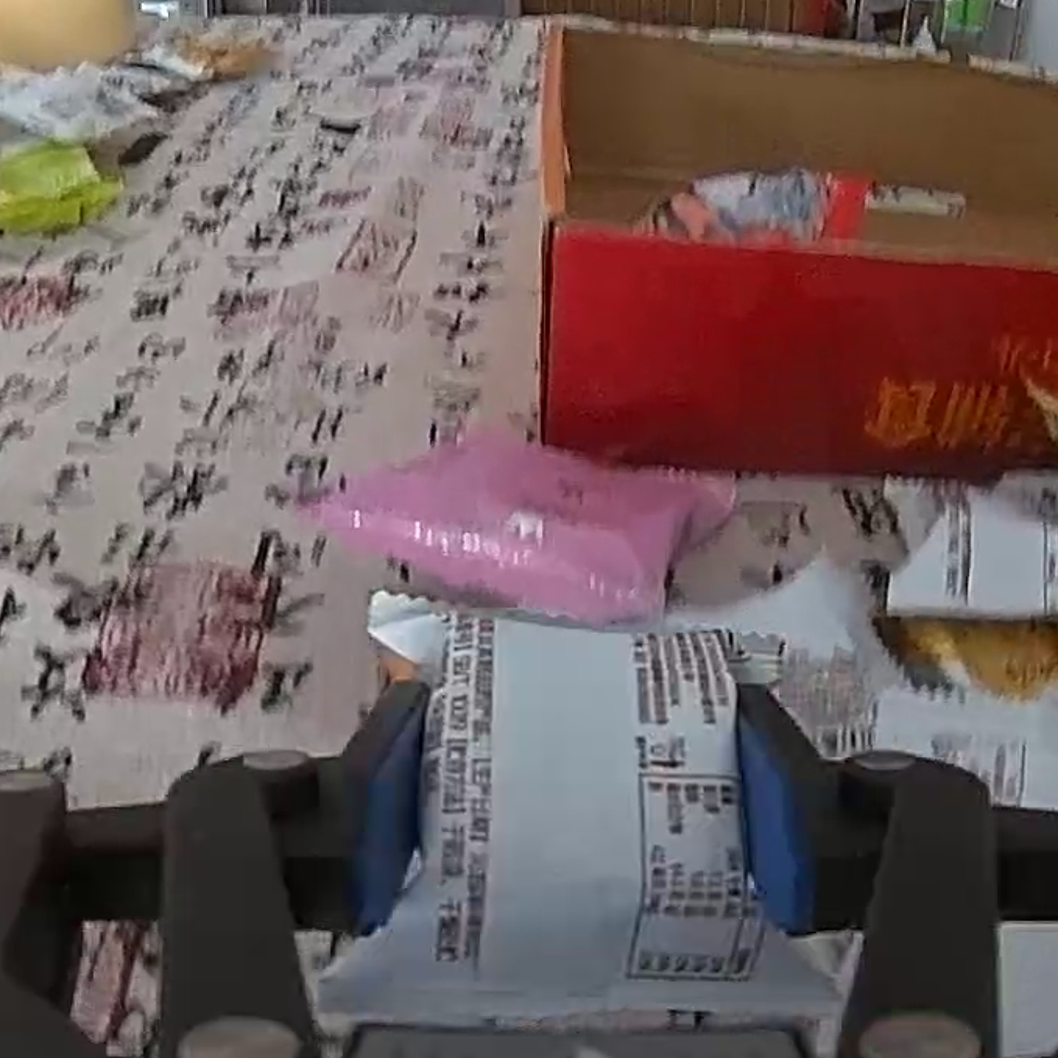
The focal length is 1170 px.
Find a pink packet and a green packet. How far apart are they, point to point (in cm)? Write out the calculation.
Pink packet: at (518, 521), depth: about 23.2 cm
Green packet: at (42, 184), depth: about 42.9 cm
Gap across the image: about 23.6 cm
Depth gap = 42.9 - 23.2 = 19.7 cm
Distance = sqrt(gap across the image^2 + depth gap^2) = sqrt(23.6^2 + 19.7^2) = 30.7 cm
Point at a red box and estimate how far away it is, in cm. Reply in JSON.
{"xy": [899, 352], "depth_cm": 29.3}
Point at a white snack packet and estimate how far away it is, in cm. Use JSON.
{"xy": [578, 782], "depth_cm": 12.3}
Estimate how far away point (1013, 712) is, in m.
0.205
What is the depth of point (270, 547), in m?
0.277
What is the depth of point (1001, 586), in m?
0.240
